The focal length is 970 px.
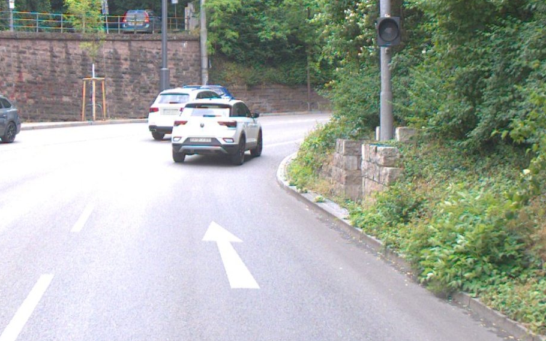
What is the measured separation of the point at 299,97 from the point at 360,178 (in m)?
38.8

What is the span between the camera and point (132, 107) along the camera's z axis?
4674 centimetres

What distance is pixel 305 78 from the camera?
2159 inches

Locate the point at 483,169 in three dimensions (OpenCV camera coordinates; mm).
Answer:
(2455, -24, 11657)

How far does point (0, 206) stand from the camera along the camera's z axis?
46.6 ft

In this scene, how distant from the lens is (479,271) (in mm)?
8231

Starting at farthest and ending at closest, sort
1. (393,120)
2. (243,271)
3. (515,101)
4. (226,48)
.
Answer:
(226,48)
(393,120)
(515,101)
(243,271)

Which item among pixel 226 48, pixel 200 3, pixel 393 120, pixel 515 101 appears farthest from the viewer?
pixel 200 3

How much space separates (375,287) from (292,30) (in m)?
49.6

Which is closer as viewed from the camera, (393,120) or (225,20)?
(393,120)

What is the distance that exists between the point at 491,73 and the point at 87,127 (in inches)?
1097

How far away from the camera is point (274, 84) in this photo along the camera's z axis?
176ft

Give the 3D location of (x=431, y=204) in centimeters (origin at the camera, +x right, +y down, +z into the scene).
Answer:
(153, 31, 967)

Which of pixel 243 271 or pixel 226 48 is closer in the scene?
pixel 243 271

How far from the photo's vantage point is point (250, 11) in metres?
53.2

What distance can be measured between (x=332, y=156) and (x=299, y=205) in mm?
2466

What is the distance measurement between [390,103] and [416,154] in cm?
179

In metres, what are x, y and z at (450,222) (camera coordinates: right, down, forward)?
(1.52, 0.42, 8.62)

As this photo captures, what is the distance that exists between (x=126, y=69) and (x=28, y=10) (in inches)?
471

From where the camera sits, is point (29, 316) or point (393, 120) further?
point (393, 120)

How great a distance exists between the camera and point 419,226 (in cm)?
947

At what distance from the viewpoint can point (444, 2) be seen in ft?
37.4

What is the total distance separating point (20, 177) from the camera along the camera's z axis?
19.1 m
